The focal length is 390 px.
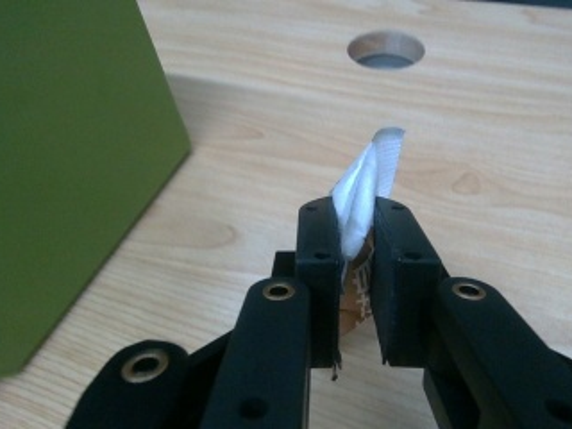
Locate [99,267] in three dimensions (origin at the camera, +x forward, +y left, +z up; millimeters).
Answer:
(164, 76, -22)

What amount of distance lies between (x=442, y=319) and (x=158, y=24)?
31.9cm

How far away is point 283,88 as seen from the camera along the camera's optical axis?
235 mm

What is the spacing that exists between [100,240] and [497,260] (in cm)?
15.8

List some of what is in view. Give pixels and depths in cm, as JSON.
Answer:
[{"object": "white sachet", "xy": [367, 183], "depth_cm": 11.1}, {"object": "green lid", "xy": [33, 168], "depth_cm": 12.7}]

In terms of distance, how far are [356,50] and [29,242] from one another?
0.225 meters

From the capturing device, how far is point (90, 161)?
148 millimetres

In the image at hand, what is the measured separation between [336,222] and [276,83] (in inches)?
6.57

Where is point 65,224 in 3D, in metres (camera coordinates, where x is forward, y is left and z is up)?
(0.144, 0.078, -0.003)

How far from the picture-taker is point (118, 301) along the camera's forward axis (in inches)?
6.10

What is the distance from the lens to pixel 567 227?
0.152 m

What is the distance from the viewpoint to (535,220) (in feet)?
0.513

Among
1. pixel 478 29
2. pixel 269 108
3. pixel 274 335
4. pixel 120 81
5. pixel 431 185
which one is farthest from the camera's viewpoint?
pixel 478 29

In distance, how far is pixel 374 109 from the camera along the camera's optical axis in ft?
0.701

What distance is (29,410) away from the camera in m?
0.133

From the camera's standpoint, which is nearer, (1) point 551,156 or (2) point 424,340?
(2) point 424,340

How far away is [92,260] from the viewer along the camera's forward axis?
0.159m

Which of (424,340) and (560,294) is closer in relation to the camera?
(424,340)
